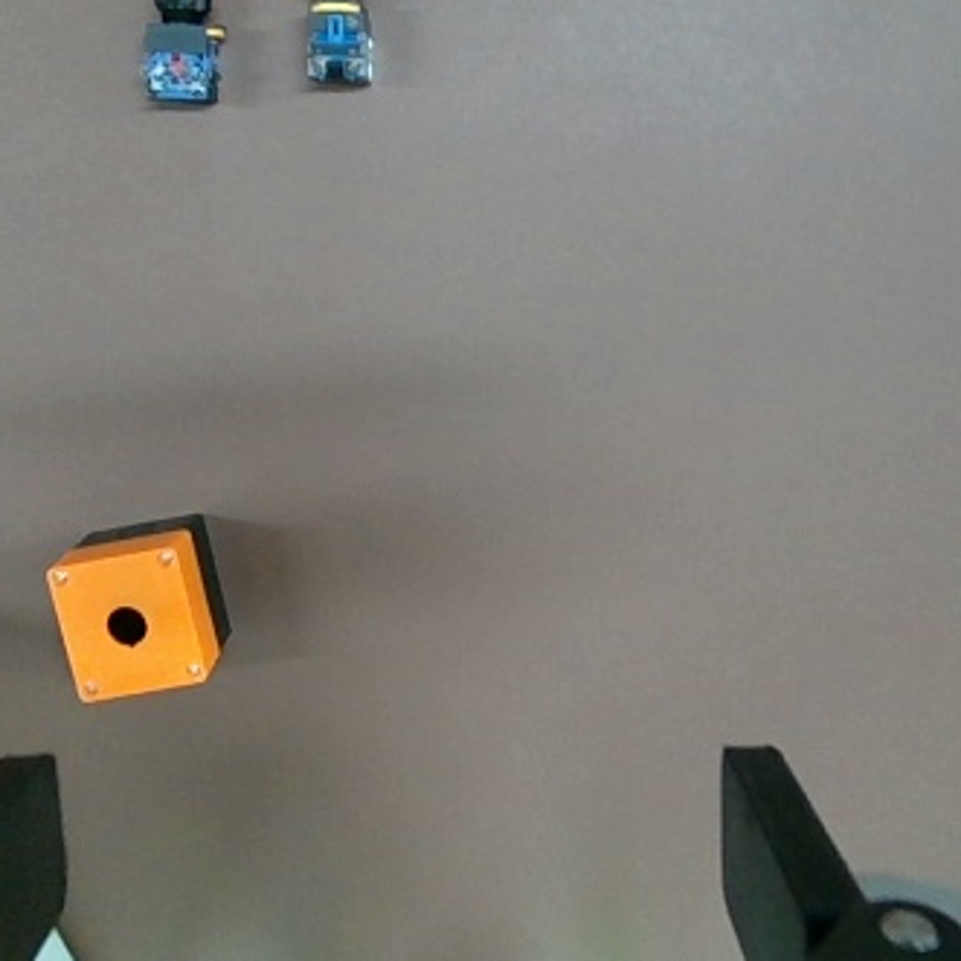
Before the grasp: does the orange box fit within a 5 cm grip aperture? Answer: No
From this vantage point, how far off is the orange box, in centimetres? Round it. Digits only. Answer: 60
